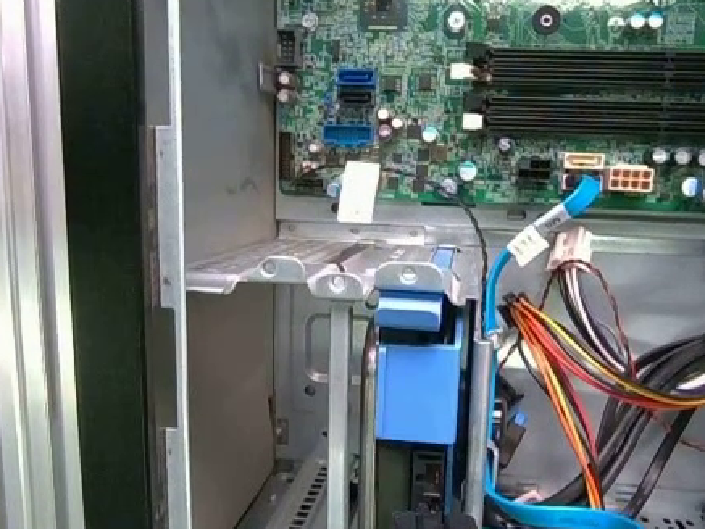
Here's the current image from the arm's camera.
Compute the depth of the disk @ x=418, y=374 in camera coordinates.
approx. 6.4 in

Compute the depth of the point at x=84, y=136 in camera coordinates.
approx. 6.1 in

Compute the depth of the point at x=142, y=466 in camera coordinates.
approx. 6.4 in

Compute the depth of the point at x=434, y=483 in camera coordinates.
approx. 6.7 in

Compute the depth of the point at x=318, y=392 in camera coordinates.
approx. 13.1 in

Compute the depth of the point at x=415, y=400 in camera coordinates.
approx. 6.5 in

